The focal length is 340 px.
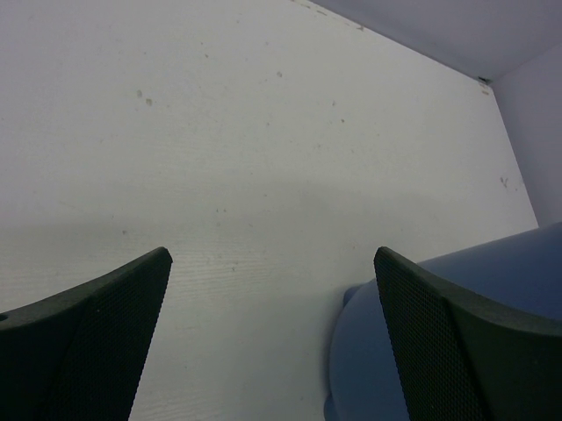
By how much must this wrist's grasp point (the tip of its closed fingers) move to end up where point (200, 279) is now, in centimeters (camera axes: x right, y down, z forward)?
(-6.9, 3.5, 15.8)

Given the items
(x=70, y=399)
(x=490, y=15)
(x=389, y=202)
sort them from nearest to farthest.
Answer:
(x=70, y=399) < (x=389, y=202) < (x=490, y=15)

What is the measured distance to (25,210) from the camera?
0.25 meters

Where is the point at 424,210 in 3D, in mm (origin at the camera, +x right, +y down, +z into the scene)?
(211, -5, 523)

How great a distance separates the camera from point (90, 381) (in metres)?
0.09

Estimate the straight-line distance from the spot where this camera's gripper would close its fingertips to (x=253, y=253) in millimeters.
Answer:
197

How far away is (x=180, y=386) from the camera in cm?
27.2

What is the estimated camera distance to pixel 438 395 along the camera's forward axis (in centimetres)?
8.9

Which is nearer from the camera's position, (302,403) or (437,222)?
(302,403)

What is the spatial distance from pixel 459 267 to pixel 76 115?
1.108ft

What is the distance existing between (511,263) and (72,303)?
0.24 meters

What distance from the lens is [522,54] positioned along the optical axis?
0.77 m

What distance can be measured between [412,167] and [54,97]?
470mm

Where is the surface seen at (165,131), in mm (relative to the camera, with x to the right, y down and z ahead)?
(-118, -80, 332)

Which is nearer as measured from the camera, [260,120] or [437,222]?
[260,120]

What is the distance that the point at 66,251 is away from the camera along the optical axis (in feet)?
0.84

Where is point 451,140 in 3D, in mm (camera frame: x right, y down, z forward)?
(309, -136, 636)

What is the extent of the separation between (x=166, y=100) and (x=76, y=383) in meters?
0.31

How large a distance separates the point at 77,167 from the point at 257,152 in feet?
0.58

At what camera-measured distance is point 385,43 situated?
0.61 m

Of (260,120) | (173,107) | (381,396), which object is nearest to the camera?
(381,396)

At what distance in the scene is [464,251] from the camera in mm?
279

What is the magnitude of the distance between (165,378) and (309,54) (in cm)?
43.8

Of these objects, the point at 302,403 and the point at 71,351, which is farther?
the point at 302,403

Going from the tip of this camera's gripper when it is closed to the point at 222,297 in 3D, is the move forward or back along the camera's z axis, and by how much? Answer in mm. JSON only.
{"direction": "forward", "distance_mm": 164}

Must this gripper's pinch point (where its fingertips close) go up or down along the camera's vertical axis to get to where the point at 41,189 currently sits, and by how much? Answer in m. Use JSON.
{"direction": "up", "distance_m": 0.042}

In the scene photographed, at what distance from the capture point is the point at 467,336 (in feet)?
0.25
